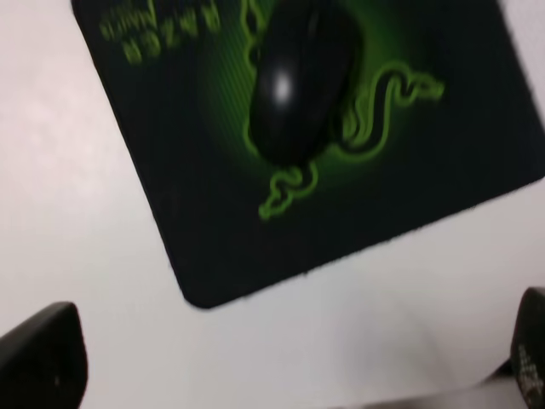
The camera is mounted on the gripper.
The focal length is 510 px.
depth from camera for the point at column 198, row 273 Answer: around 37.2 cm
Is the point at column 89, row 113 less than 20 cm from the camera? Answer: no
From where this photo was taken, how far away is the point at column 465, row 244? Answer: around 36.8 cm
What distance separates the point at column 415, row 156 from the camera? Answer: around 36.3 cm
